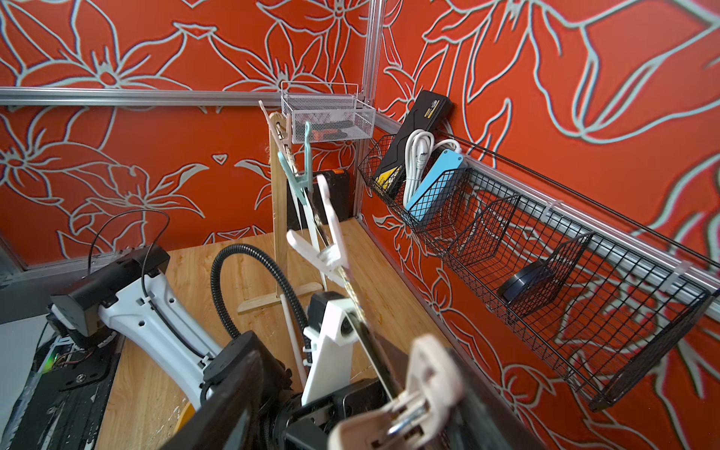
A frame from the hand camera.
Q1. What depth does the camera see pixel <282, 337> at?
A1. roughly 60.4 cm

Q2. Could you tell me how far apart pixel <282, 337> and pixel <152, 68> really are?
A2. roughly 68.7 cm

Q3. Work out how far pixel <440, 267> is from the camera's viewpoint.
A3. roughly 68.9 cm

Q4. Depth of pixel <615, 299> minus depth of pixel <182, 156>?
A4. roughly -37.3 cm

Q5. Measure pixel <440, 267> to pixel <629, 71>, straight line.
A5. roughly 48.9 cm

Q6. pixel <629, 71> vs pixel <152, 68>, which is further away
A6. pixel <152, 68>

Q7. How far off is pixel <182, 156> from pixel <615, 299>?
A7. roughly 98.9 cm

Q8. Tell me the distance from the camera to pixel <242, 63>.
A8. roughly 68.4 cm

